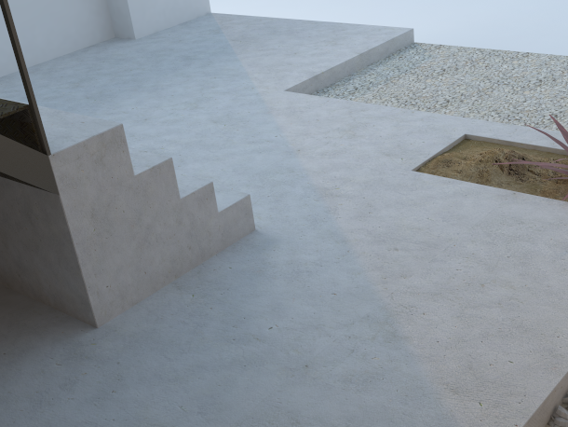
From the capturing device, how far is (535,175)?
4041 millimetres

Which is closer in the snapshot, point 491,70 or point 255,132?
point 255,132

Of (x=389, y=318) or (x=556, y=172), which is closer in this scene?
(x=389, y=318)

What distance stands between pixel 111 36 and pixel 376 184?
14.4 feet

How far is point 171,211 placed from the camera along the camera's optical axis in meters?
3.42

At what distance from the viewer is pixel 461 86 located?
5.66 meters

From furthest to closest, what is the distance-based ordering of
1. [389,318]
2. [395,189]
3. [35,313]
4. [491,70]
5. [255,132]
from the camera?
[491,70]
[255,132]
[395,189]
[35,313]
[389,318]

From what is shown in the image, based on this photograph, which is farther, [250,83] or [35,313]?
[250,83]

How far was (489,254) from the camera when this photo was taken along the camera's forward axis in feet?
11.1

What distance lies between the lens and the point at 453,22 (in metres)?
9.72

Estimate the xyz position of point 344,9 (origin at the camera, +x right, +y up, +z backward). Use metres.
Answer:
(0.80, 2.65, -10.98)

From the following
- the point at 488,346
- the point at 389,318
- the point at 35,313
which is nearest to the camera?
the point at 488,346

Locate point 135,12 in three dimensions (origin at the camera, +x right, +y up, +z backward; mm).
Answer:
(-1324, 1782, -7511)

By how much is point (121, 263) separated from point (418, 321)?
1.19 meters

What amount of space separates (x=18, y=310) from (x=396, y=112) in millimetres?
2605

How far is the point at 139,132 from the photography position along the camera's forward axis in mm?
5272

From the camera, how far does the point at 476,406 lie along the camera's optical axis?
2540 millimetres

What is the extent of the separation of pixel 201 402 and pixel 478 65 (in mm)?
4071

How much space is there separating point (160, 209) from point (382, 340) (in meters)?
1.07

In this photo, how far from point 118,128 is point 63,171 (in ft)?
0.92

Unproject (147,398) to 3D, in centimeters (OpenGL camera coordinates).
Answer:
(-47, -63, -279)

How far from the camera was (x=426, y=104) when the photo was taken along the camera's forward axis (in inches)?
213

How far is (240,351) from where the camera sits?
2.97 m
